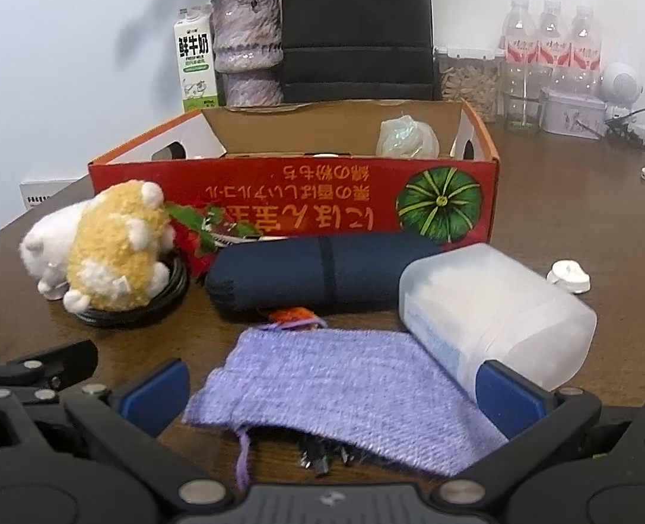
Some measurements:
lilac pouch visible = Yep.
